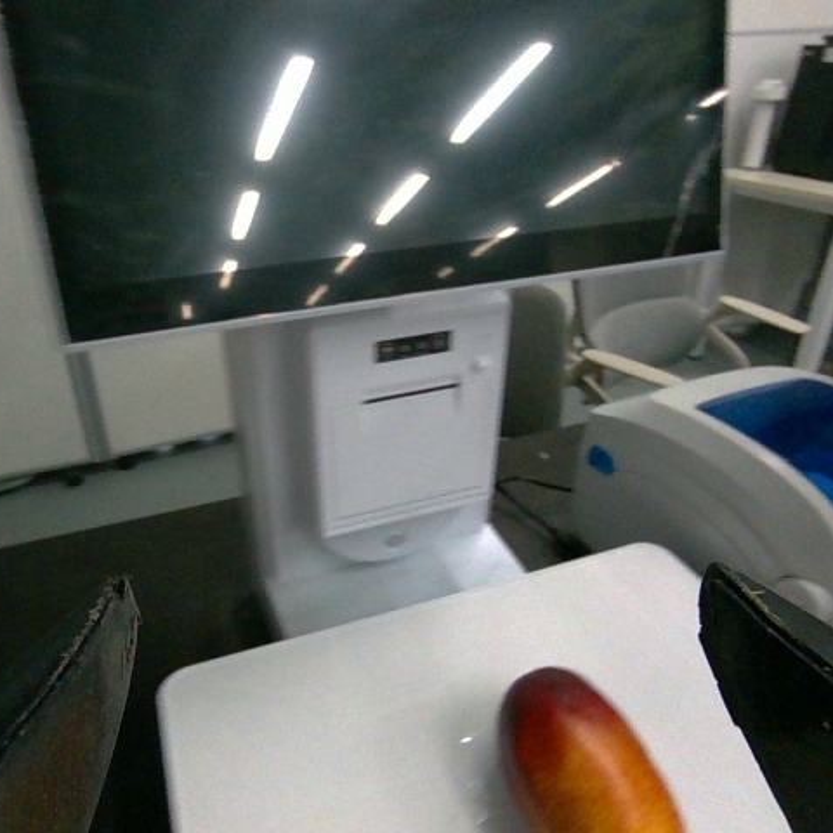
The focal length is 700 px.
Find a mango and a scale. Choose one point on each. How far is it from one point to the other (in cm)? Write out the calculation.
Mango: at (587, 755), depth ≈ 30.2 cm
Scale: at (408, 431), depth ≈ 44.7 cm
Gap across the image ≈ 15.7 cm
Depth gap = 44.7 − 30.2 = 14.5 cm
Distance = √(gap across the image² + depth gap²) = √(15.7² + 14.5²) = 21.4 cm
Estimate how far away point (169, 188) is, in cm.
31.7
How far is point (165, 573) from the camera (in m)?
0.615
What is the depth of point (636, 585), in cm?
47.2
